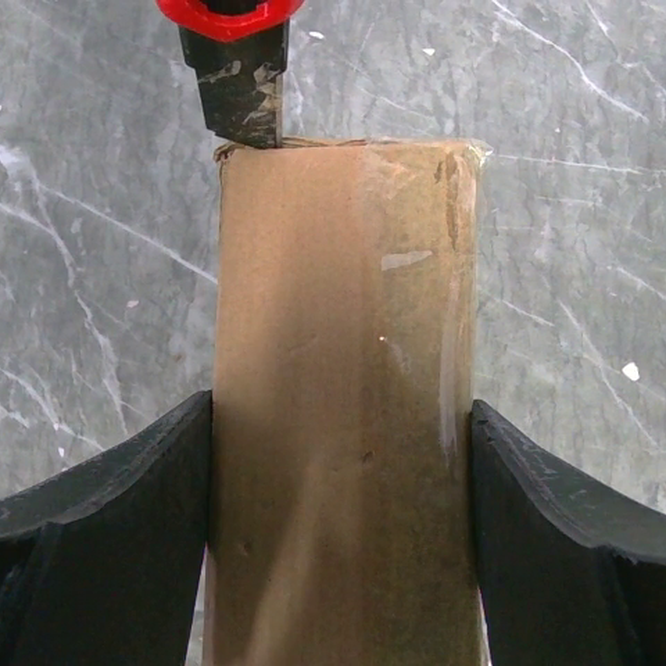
Forward gap along the gripper's pointing direction between gripper tips and the red-and-black utility knife at (235,31)? Moving straight along its axis, the tool tip reaches the level of the red-and-black utility knife at (235,31) after 1.6 inches.
How big is the sideways gap from the hand to the red-and-black utility knife at (235,31), and which way? Relative to the jaws, the side-to-side position of the red-and-black utility knife at (235,31) is 0.8 inches left.
